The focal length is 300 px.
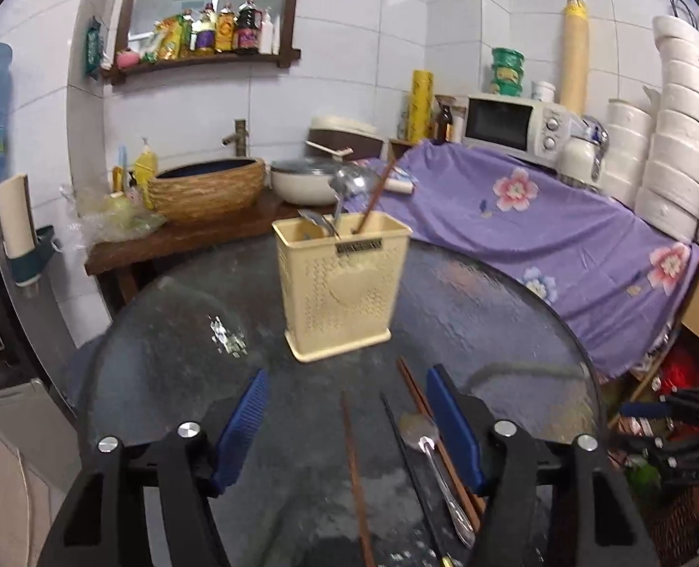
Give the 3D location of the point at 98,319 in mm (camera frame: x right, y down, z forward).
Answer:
(-784, 106, 693)

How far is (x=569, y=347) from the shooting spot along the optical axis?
399mm

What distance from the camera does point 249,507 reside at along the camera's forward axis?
0.197 m

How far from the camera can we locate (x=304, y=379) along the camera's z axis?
33.8cm

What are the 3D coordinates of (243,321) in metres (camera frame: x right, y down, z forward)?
(-0.158, 0.055, 0.427)

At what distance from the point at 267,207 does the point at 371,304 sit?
0.669 m

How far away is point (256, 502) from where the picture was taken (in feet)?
0.665

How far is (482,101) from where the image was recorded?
99.2 cm

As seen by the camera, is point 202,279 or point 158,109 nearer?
point 202,279

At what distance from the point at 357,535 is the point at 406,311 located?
0.342 meters

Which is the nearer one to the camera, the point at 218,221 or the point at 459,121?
the point at 218,221

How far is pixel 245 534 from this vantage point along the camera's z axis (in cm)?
17.3

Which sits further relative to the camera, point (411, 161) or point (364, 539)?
point (411, 161)

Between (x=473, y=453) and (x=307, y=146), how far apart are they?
1298mm

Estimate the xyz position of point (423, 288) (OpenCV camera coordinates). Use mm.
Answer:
(135, 8, 540)

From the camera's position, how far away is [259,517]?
0.190 meters

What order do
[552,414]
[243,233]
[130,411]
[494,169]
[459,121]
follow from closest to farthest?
[130,411]
[552,414]
[243,233]
[494,169]
[459,121]

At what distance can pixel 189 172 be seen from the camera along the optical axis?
923 mm

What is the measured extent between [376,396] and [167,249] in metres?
0.665

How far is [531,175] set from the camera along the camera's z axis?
32.74 inches

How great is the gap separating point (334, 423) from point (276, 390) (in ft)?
0.256

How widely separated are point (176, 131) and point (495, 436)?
1.262m

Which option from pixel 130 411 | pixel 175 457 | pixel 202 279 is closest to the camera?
pixel 175 457
